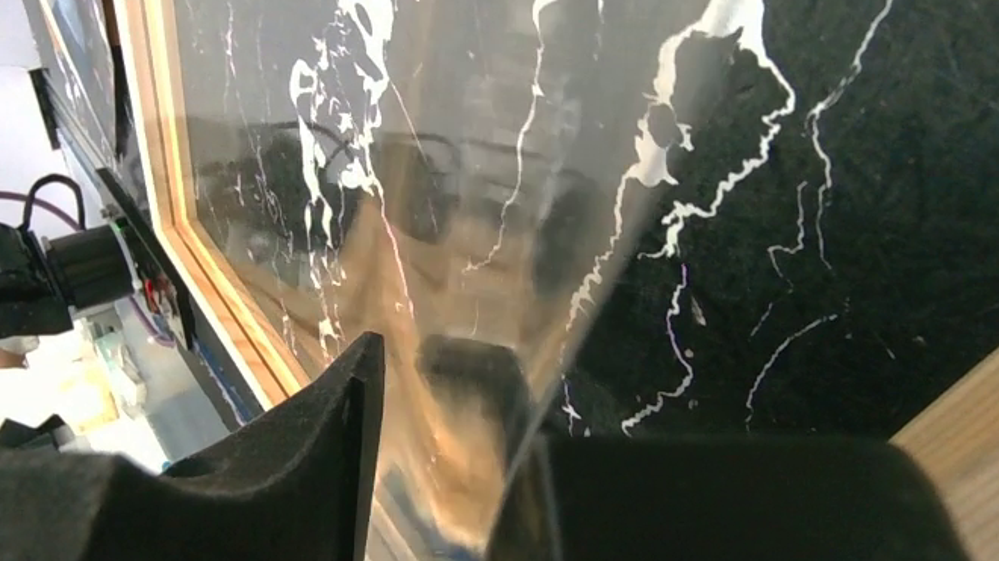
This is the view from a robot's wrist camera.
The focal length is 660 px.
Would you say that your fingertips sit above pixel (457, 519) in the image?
yes
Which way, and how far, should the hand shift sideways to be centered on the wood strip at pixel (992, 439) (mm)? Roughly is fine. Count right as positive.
76
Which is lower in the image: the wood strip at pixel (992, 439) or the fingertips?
the wood strip at pixel (992, 439)
